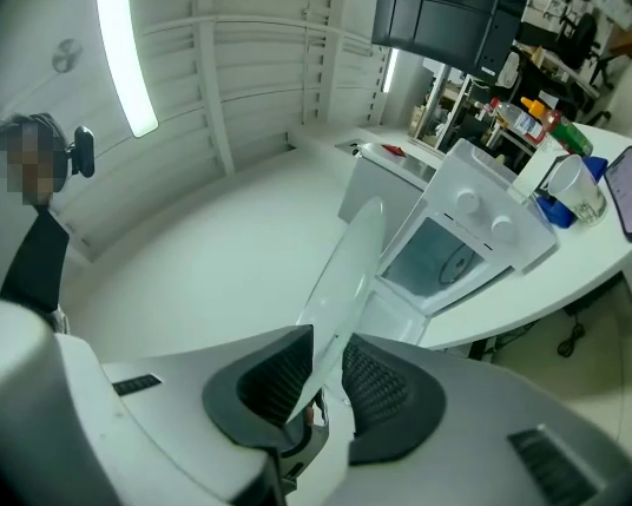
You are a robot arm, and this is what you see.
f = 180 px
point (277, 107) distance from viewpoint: 1.73 metres
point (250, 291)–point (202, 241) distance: 0.63 metres
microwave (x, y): (471, 237)
